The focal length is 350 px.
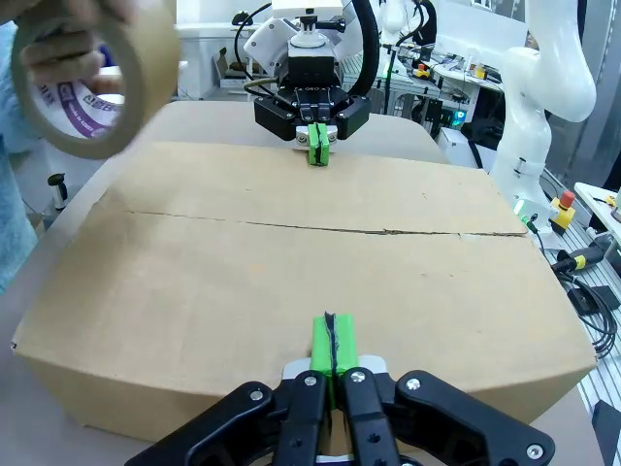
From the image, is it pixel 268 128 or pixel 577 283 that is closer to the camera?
pixel 268 128

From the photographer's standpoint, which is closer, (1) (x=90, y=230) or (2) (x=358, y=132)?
(1) (x=90, y=230)

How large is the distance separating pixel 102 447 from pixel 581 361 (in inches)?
12.70

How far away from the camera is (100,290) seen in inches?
6.96

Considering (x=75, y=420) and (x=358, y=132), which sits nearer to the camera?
(x=75, y=420)

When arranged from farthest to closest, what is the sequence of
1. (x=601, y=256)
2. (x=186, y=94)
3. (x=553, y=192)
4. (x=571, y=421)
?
(x=186, y=94) > (x=553, y=192) > (x=601, y=256) > (x=571, y=421)

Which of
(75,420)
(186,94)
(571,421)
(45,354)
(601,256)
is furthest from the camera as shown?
(186,94)

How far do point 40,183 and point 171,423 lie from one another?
2.490m

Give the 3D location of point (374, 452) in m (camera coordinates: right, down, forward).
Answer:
(0.015, 0.050, 0.070)

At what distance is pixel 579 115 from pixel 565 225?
35.2 centimetres

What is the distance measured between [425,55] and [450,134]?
0.703 metres

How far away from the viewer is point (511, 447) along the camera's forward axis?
6.4 cm

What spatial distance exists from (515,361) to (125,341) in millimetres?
205

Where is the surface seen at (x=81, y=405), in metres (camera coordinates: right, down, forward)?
(-0.141, 0.104, 0.167)

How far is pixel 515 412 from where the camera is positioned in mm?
176

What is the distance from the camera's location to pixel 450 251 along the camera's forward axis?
0.233 metres

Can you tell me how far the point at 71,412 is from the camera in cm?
18.2

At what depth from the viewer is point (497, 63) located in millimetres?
1812

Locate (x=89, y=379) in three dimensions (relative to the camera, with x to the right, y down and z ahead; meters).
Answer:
(-0.108, 0.070, 0.140)

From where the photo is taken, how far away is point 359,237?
9.35 inches

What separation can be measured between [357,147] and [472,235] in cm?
40.2

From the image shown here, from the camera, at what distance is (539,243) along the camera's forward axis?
0.654 m

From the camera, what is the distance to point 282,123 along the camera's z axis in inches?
13.14
